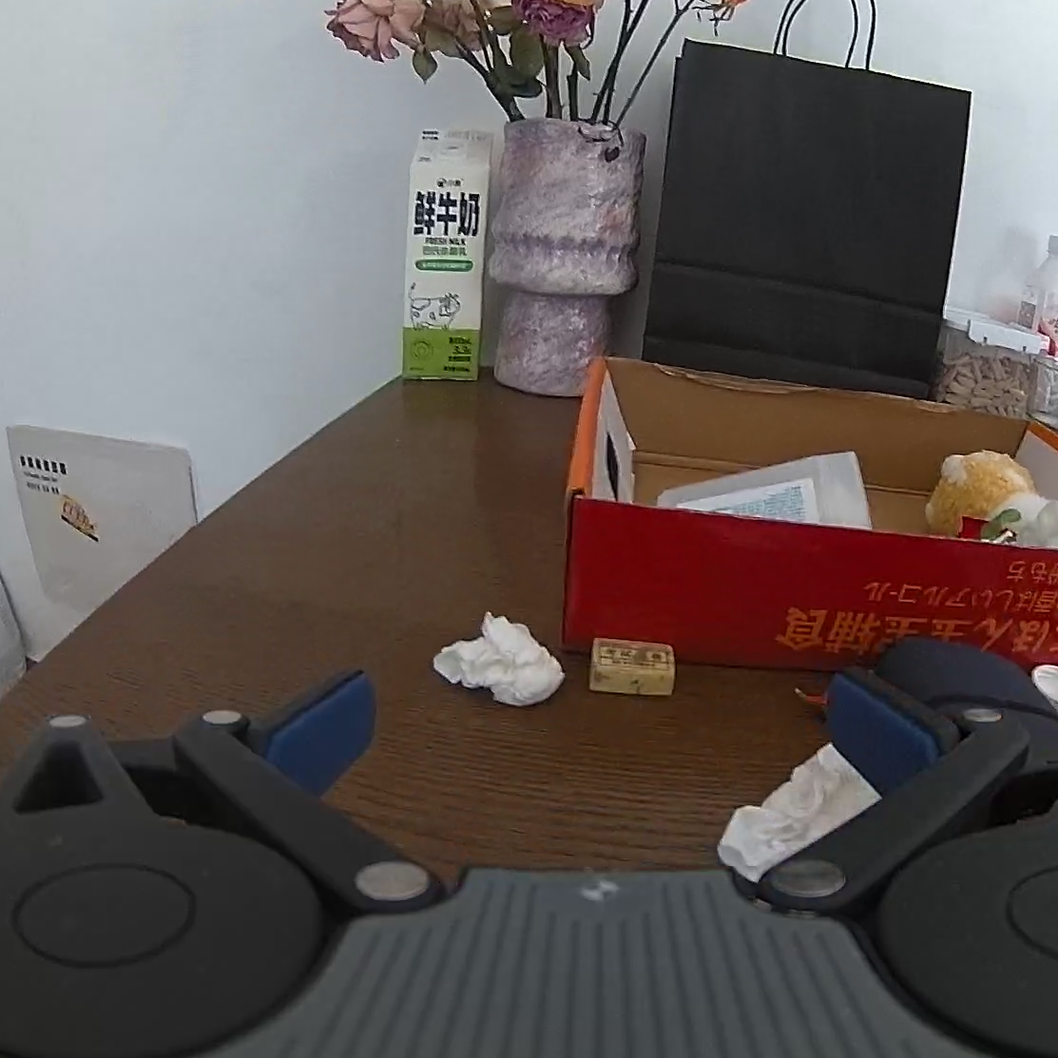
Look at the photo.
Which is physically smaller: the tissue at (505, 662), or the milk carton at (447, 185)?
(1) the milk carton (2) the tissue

(2) the tissue

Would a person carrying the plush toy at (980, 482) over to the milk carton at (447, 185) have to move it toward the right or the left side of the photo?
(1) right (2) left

(2) left

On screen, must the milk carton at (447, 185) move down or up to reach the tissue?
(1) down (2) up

(1) down

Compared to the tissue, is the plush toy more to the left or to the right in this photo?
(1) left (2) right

(2) right

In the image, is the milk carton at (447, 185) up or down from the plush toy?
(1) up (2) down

(1) up

